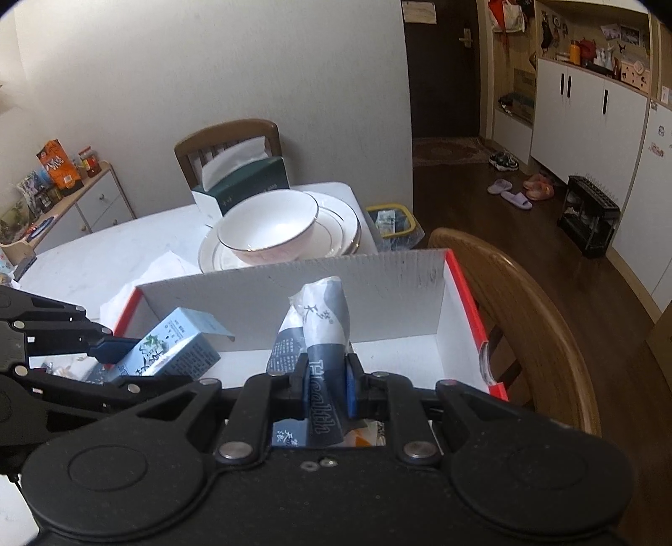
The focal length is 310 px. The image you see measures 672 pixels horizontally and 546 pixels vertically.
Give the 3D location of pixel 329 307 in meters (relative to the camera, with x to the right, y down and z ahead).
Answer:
(0.000, 0.009, 0.136)

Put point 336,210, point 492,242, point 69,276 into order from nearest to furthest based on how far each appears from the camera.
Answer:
point 336,210
point 69,276
point 492,242

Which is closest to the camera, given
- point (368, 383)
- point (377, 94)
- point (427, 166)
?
point (368, 383)

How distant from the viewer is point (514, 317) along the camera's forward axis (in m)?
0.302

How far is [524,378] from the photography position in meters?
0.314

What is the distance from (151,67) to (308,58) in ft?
2.012

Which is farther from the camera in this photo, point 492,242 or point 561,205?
point 561,205

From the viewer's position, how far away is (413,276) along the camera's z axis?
0.247m

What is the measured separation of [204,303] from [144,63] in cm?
119.4

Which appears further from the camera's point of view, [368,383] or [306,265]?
[306,265]

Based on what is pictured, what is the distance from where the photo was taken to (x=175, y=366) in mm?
168

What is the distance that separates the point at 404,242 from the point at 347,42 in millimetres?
842

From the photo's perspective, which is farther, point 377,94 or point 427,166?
point 427,166

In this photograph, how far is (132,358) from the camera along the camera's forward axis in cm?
16.5

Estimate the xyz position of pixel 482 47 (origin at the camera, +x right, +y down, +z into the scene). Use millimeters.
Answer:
(1337, -2107, 1894)

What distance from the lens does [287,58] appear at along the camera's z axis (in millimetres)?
893

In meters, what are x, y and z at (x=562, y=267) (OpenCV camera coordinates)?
(1.223, -0.105, 1.317)

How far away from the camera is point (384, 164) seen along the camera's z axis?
122.0cm

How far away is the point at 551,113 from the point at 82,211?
8.721 ft

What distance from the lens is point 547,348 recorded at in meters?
0.248

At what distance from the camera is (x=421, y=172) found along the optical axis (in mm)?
2167

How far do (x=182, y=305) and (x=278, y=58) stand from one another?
1041 millimetres

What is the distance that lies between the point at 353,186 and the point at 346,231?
0.995 metres
